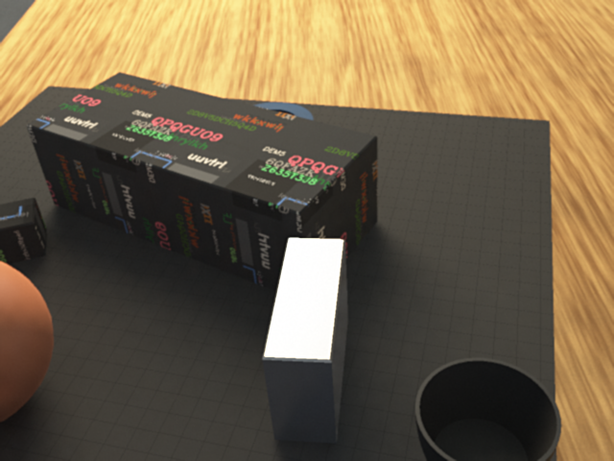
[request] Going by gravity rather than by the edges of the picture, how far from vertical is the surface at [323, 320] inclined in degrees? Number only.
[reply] 90
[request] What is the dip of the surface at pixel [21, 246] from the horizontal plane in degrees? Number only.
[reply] 90
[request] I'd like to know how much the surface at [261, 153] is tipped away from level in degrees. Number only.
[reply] 0
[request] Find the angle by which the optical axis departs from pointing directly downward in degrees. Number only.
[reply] 52
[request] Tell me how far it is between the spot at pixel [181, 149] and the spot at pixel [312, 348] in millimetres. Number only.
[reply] 136
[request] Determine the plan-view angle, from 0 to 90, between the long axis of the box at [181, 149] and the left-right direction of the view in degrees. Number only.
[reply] 32
